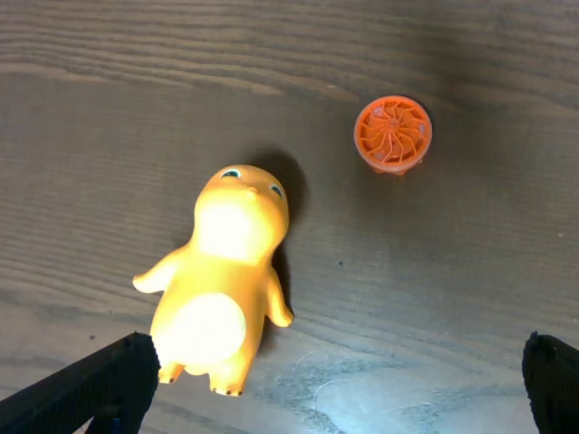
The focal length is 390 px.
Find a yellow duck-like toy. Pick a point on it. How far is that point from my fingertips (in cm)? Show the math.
Where the fingertips would meet: pixel (332, 357), depth ≈ 9.5 cm
Yellow duck-like toy: pixel (216, 279), depth ≈ 22.9 cm
Ahead = object depth − fingertip depth = 22.9 − 9.5 = 13.4 cm
Right of the fingertips ≈ -6.9 cm
Down from the fingertips ≈ 0.2 cm
Straight-line distance = √(ahead² + right² + down²) = √(13.4² + (-6.9)² + 0.2²) = 15.1 cm
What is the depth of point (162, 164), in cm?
31.2
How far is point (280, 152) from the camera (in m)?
0.30
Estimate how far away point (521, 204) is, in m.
0.27
